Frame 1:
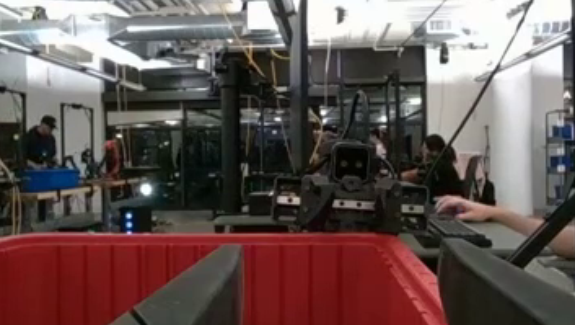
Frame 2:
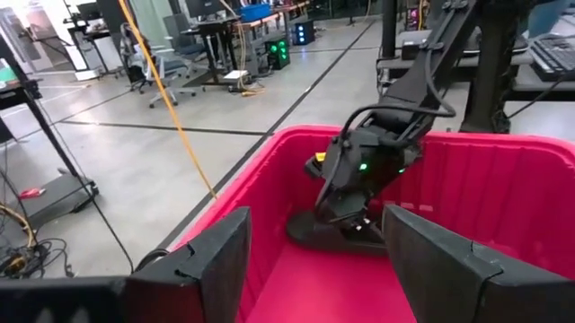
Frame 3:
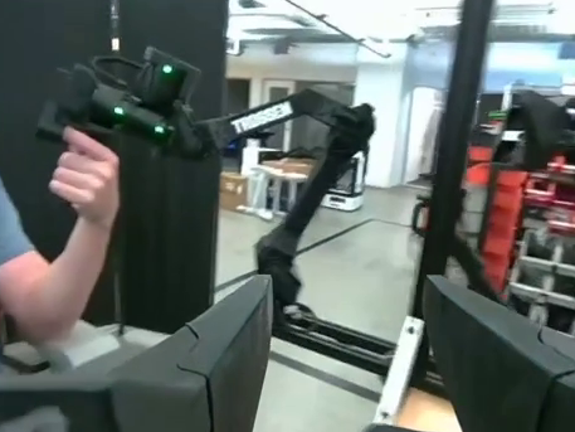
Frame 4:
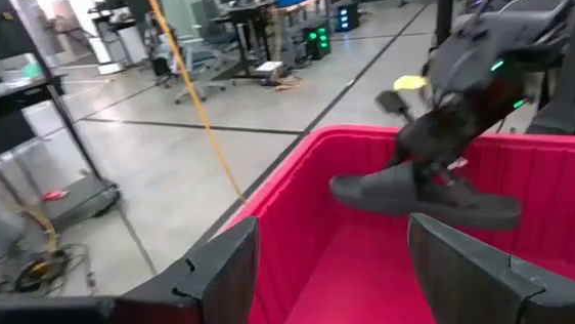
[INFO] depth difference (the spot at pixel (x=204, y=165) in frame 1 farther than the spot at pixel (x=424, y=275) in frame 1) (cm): 577.1
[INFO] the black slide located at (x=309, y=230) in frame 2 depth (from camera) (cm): 54.6
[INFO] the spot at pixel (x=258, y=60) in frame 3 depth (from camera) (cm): 505.4
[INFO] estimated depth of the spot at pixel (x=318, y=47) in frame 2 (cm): 573.0
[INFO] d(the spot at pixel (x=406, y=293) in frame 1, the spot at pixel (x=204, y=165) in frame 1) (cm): 588.2
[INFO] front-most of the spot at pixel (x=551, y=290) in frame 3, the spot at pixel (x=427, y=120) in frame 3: spot at pixel (x=551, y=290) in frame 3
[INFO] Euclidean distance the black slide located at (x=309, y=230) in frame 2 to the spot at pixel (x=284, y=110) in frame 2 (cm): 295.7
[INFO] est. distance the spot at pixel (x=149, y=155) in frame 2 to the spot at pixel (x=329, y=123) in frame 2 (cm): 184.3
